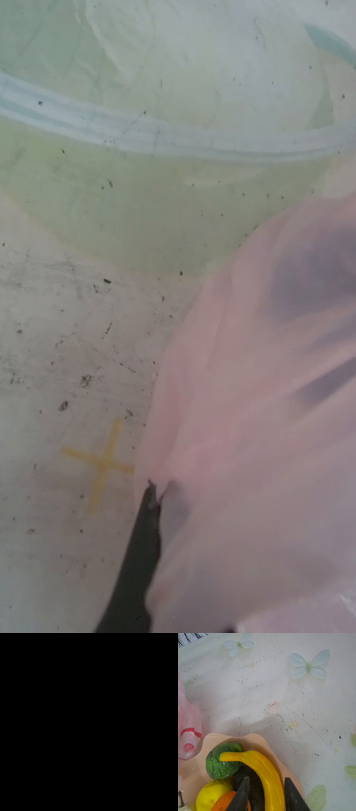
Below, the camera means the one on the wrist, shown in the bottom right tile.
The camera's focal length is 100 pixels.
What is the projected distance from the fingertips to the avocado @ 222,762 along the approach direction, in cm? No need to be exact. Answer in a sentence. The gripper's remaining advance to be level with the avocado @ 222,762 is 6 cm.
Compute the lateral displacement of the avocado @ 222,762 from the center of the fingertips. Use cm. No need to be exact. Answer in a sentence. Measured sideways from the fingers, the position of the avocado @ 222,762 is 7 cm to the left.
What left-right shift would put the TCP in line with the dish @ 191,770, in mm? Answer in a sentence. To line the gripper up with the dish @ 191,770, it needs to move 150 mm to the left.
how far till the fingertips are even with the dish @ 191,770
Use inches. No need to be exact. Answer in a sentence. Along the tool axis, the dish @ 191,770 sits beyond the tool tip by 3 in.
